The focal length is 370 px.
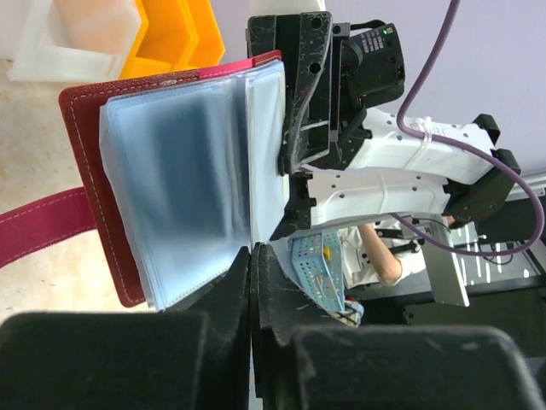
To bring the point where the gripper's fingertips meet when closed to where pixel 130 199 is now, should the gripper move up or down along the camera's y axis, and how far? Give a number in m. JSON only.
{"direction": "up", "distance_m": 0.021}

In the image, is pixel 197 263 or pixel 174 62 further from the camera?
pixel 174 62

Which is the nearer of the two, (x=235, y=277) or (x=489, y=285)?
(x=235, y=277)

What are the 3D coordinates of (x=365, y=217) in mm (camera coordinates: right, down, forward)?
(150, 20, 608)

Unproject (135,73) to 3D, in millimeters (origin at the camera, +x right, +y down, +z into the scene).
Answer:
(-148, -142, 388)

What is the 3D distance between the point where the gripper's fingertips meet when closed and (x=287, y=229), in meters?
0.388

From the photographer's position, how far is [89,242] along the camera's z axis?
325mm

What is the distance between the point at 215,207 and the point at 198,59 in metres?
0.449

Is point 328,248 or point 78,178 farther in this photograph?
point 328,248

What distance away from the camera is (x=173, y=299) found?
6.64 inches

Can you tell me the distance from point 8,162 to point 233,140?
7.97 inches

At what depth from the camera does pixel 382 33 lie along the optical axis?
0.333 metres

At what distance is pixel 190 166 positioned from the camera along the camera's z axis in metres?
0.159

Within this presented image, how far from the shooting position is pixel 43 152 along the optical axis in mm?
299

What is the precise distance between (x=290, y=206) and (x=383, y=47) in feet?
0.835

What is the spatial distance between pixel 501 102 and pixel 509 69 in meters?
0.064

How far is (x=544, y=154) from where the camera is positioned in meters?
0.802

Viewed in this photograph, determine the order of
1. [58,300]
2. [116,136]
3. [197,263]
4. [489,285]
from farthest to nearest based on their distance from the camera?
[489,285] → [58,300] → [197,263] → [116,136]

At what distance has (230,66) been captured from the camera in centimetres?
16.9

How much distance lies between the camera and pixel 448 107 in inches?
30.19

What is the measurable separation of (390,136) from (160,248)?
33.3 centimetres

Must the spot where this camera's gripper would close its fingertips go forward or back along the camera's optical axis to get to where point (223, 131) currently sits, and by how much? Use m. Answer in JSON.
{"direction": "forward", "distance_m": 0.019}

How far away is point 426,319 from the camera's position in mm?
4295

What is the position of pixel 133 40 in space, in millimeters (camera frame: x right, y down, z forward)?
(-134, -157, 346)

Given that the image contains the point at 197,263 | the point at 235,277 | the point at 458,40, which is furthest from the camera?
the point at 458,40

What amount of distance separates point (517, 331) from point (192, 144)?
496.9 centimetres

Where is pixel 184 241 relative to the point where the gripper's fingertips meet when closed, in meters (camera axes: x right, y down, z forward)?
(-0.034, -0.003, 0.019)
